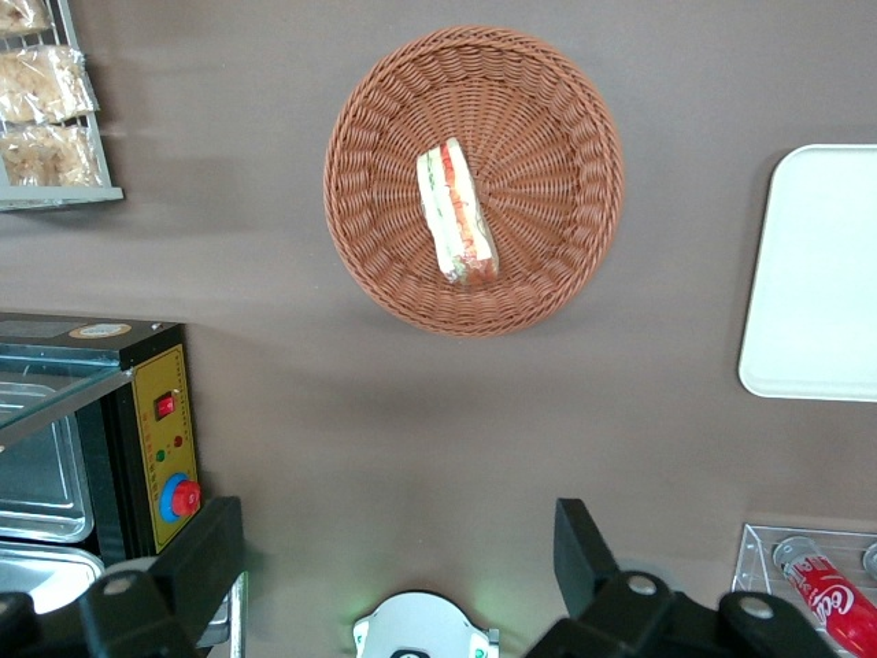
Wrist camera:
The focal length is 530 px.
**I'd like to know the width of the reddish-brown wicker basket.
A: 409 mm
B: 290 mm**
B

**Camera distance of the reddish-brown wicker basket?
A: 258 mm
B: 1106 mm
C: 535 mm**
C

